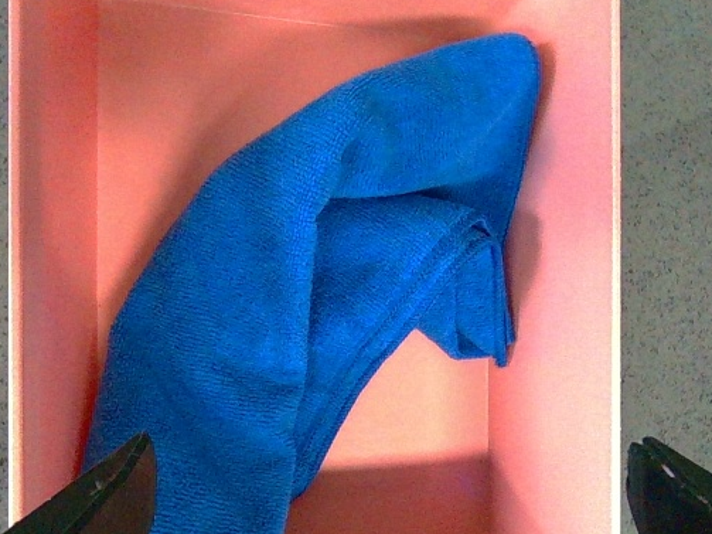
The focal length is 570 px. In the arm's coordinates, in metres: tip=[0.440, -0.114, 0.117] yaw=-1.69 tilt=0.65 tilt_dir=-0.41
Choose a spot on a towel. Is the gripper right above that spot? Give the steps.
Towel: pixel (350, 233)
Where the gripper would land: (267, 402)
Error right in the picture ≈ 0.035 m
Error up in the picture ≈ 0.083 m
Picture right, in the arm's axes = (cos(yaw), sin(yaw)) = (cos(-1.69), sin(-1.69)) = (-0.119, -0.993)
Picture up, in the arm's axes = (-sin(yaw), cos(yaw)) = (0.993, -0.119)
Move = error right × picture right + error up × picture up = 0.035 × (-0.119, -0.993) + 0.083 × (0.993, -0.119) = (0.078, -0.045) m
Target = tip + move = (0.440, -0.114) + (0.078, -0.045) = (0.518, -0.159) m
Length of the move = √(0.078² + (-0.045)²) = 0.090 m
Lined up (within 0.02 m)? 0.090 ≥ 0.02, so no
